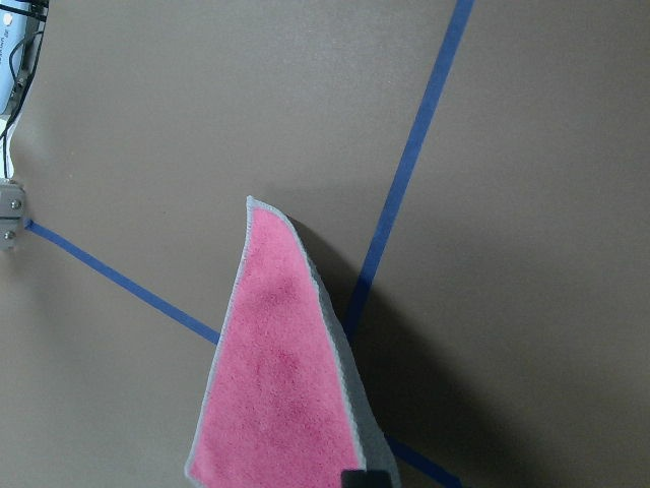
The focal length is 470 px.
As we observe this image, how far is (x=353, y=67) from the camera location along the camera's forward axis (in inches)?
12.21

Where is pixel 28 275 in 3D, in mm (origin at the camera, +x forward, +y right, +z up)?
(484, -307, -34)

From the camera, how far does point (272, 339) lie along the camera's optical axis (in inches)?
13.02

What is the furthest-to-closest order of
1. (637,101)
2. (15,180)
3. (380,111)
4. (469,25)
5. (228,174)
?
(15,180)
(228,174)
(380,111)
(469,25)
(637,101)

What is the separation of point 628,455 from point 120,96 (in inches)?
17.72

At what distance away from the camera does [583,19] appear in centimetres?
24.9

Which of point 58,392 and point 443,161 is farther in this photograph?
point 58,392

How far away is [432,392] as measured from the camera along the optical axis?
0.289m

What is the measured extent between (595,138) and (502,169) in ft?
0.159

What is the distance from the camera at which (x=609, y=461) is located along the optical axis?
24.6 centimetres

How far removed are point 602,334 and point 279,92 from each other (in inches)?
10.03

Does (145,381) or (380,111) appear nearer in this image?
(380,111)

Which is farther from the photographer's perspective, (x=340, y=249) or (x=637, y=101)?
(x=340, y=249)

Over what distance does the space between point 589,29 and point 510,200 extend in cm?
9.7

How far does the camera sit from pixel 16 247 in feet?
1.614

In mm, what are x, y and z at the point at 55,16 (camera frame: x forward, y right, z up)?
(456, -264, 221)

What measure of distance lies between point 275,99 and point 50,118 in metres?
0.266

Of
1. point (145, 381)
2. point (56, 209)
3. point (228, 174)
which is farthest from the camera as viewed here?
point (56, 209)

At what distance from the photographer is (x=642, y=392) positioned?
23.9 centimetres

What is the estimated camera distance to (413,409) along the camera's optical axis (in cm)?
29.4

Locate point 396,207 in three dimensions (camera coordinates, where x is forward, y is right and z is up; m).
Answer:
(0.298, 0.045, 0.022)

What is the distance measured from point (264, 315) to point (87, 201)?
225 millimetres

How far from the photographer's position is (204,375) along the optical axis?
1.227 ft
